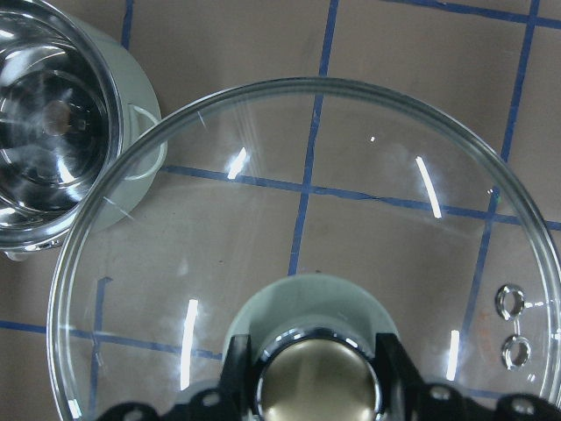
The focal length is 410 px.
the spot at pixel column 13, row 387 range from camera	553 mm
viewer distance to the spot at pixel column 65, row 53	438 mm
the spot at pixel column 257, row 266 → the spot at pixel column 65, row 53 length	325 mm
